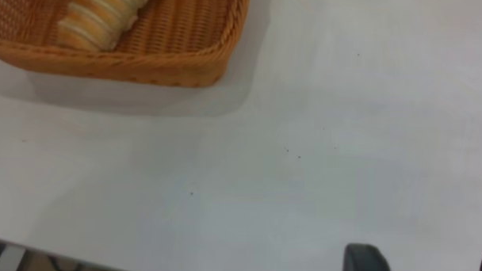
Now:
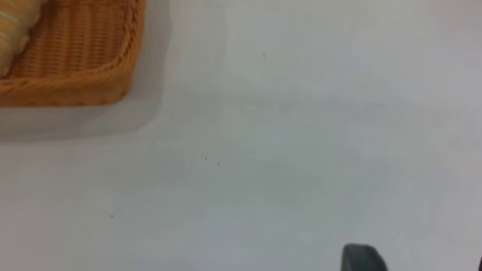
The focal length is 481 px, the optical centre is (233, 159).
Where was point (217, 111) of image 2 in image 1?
[305, 106]
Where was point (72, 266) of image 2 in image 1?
[150, 234]
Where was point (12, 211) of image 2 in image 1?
[103, 176]
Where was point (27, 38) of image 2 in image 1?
[135, 17]
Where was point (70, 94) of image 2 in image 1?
[170, 74]
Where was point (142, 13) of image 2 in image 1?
[246, 2]
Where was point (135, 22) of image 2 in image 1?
[238, 11]
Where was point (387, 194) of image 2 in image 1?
[472, 212]
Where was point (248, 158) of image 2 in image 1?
[330, 156]
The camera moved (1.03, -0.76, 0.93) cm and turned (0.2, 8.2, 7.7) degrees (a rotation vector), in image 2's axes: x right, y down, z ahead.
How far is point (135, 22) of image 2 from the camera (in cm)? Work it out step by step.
Match in image 1: (238, 11)
Lens distortion: small
With the camera's turn undone = (238, 11) rotated by (-0.2, -8.2, -7.7) degrees = (149, 16)
Disparity in x = 149 − 135 = 14 px
Pixels from centre = 149 − 233 = -84 px
Depth = (focal length × move right − pixels from centre × move ahead) ÷ disparity = (481 × 1.03 − (-84) × 0.93) ÷ 14 = (495.43 − (-78.12)) ÷ 14 = 573.55 ÷ 14 = 41.0 cm
